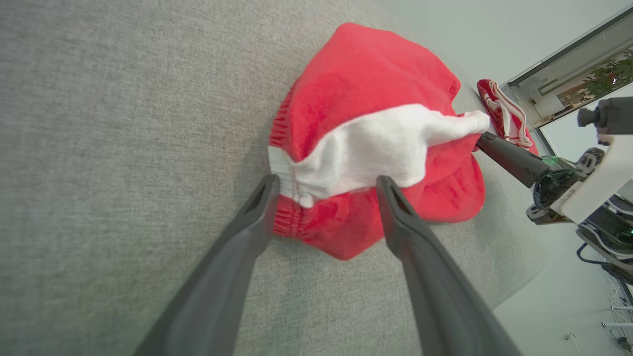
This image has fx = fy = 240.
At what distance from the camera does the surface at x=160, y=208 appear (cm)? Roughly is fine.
10 cm

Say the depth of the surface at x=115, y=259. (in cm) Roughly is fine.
8 cm

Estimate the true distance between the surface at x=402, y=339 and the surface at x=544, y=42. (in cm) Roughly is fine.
125 cm

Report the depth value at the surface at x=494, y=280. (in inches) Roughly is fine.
10 in

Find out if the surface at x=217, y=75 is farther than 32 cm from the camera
No

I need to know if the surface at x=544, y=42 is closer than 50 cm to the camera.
No

